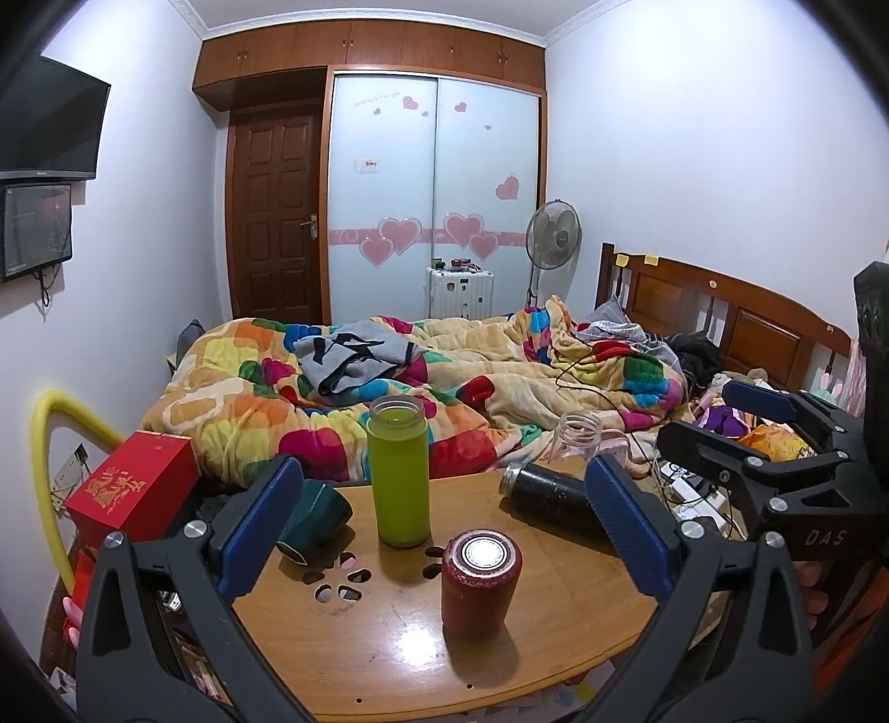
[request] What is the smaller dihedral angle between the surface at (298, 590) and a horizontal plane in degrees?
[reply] About 0 degrees
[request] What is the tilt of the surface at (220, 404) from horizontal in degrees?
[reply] About 5 degrees
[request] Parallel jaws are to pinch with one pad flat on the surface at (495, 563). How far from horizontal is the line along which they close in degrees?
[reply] About 86 degrees
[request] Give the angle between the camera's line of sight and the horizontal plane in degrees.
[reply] About 22 degrees
